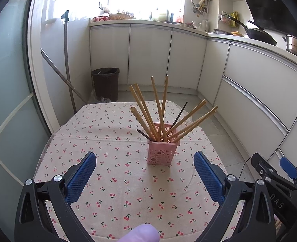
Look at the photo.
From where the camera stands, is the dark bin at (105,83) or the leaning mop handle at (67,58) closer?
the leaning mop handle
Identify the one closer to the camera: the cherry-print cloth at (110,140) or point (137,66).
The cherry-print cloth at (110,140) is nearer.
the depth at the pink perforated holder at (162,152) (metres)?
Around 0.30 m.
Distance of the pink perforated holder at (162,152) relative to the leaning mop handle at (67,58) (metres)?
Estimated: 0.66 m.
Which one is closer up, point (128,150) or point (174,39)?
Point (128,150), it seems.
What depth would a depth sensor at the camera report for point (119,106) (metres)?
Close to 0.55 m.
